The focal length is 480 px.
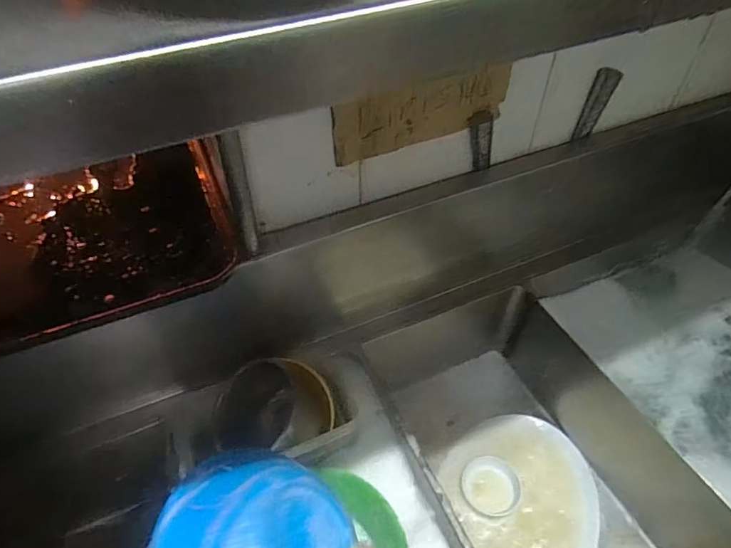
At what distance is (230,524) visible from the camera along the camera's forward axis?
0.393 metres

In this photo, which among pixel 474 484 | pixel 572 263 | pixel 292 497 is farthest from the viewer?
pixel 572 263

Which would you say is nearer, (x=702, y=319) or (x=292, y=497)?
(x=292, y=497)

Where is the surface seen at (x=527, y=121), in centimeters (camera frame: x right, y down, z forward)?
(24.7, -23.3, 73.8)

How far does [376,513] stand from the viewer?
594 millimetres

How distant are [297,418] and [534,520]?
1.517 ft

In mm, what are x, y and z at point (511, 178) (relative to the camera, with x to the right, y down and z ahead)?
(243, -159, 806)

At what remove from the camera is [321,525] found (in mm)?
432

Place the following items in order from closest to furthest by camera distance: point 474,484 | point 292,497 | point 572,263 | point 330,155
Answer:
point 292,497, point 330,155, point 474,484, point 572,263

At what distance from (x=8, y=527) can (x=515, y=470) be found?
2.559 ft

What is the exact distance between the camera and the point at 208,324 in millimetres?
853

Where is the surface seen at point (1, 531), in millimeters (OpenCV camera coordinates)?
(-482, 341, 619)

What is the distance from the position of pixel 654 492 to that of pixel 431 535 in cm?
38.2

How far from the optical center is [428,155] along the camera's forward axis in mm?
696

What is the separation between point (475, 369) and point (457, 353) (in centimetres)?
4.6

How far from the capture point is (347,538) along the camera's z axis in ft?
1.451

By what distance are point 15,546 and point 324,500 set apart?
496mm

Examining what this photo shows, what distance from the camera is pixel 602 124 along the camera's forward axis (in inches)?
31.18

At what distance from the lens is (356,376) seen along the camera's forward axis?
2.477ft

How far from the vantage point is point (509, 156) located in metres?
0.767

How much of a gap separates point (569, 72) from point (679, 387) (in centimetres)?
57.6

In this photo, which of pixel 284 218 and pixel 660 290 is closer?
pixel 284 218

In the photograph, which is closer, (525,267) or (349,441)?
(349,441)
